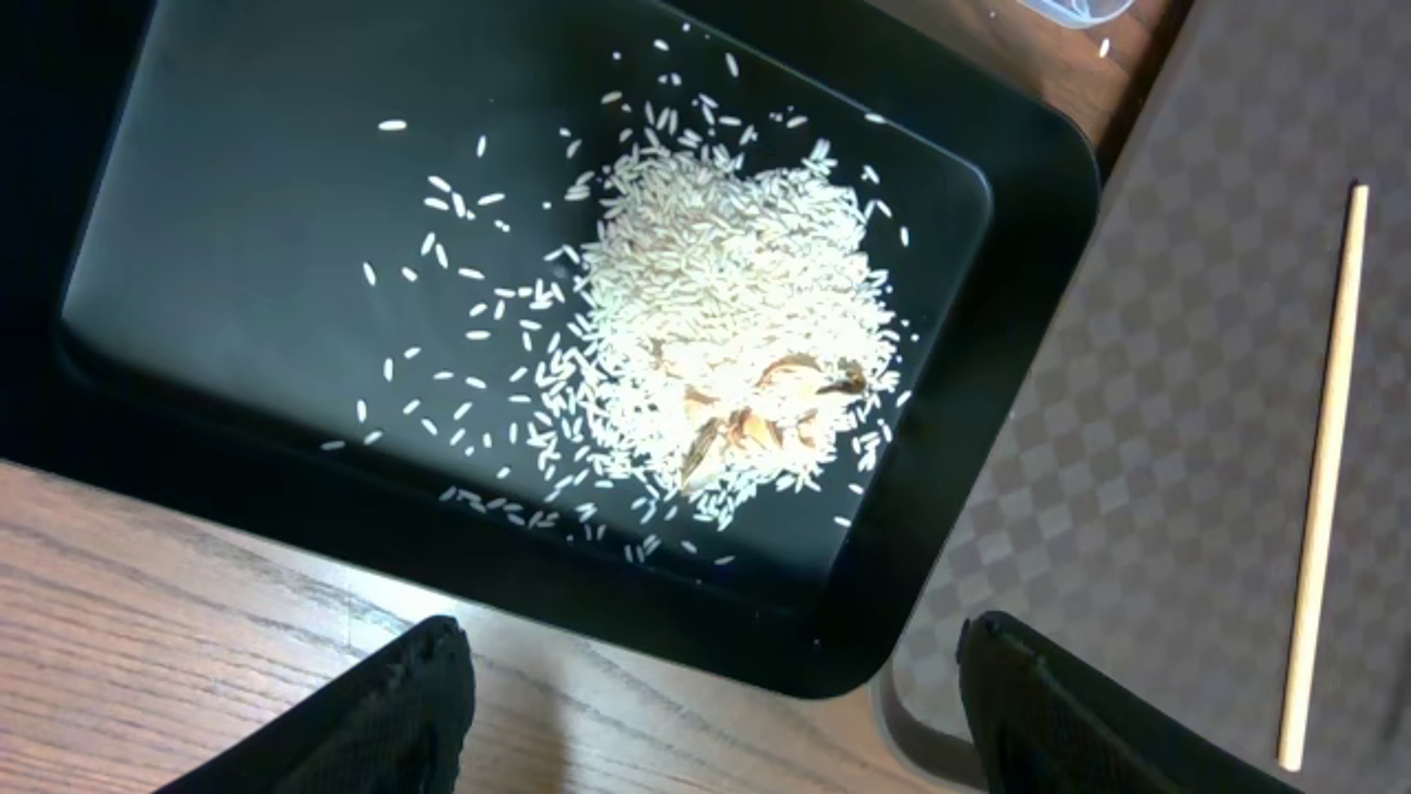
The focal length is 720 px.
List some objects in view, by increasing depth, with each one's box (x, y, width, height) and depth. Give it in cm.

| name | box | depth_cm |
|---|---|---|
| black rectangular tray | [0, 0, 1098, 697] | 19.6 |
| gray checkered mat | [893, 0, 518, 792] | 27.0 |
| wooden chopstick | [1279, 185, 90, 587] | 28.3 |

